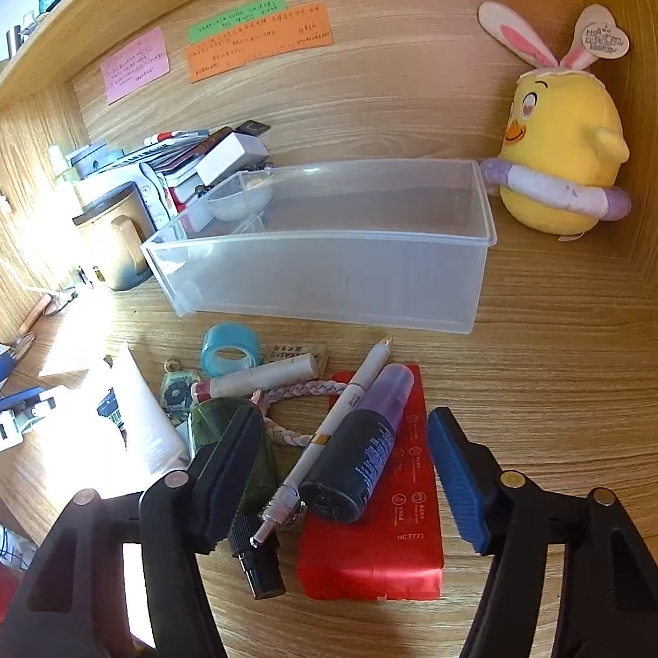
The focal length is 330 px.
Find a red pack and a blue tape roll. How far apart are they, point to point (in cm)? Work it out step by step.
Red pack: at (388, 553), depth ≈ 10.3 cm
Blue tape roll: at (230, 335), depth ≈ 19.8 cm
Offset across the image ≈ 11.8 cm
Depth offset = 19.8 − 10.3 = 9.5 cm
Total distance = √(offset across the image² + depth offset²) = √(11.8² + 9.5²) = 15.1 cm
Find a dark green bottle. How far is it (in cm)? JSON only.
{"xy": [209, 417], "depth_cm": 14.9}
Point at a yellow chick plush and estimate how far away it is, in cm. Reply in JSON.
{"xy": [564, 131], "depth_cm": 19.1}
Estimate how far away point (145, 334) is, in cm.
27.6
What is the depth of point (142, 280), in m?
0.35
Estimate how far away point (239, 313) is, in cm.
26.8
